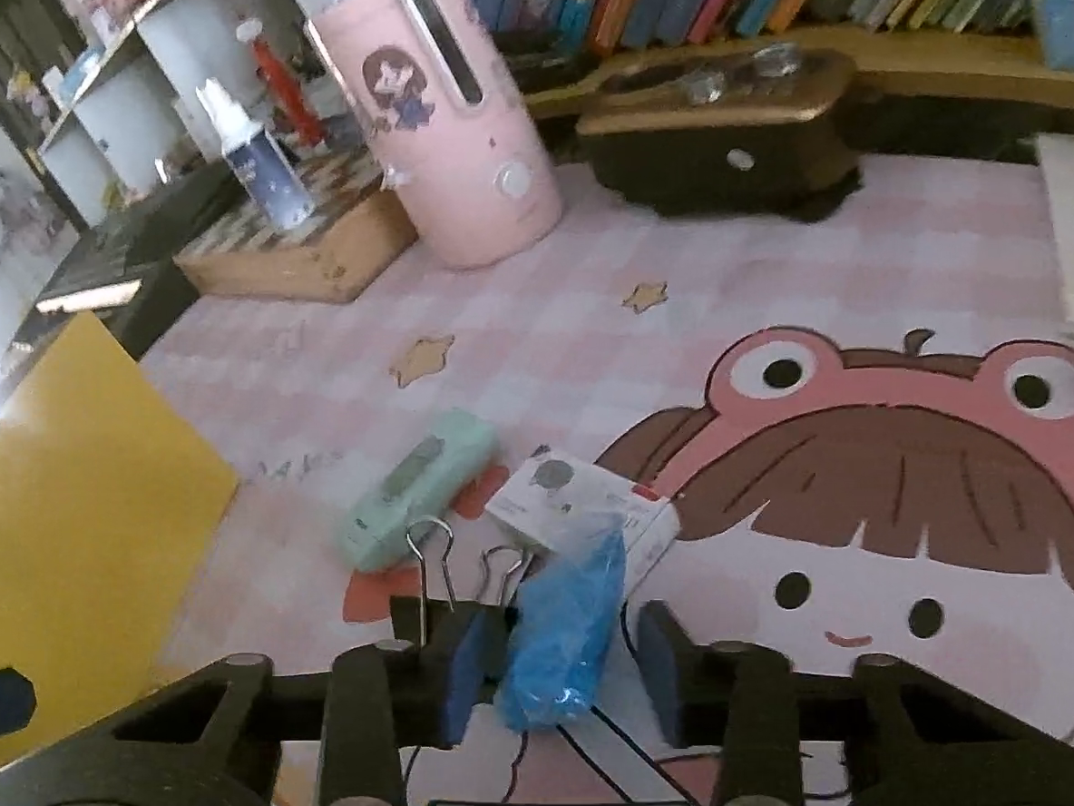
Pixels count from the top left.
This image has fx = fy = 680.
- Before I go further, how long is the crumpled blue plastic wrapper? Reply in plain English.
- Measured end to end, the crumpled blue plastic wrapper is approximately 4.9 centimeters.
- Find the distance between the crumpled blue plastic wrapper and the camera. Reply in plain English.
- The camera sees the crumpled blue plastic wrapper at a depth of 16.0 centimeters.
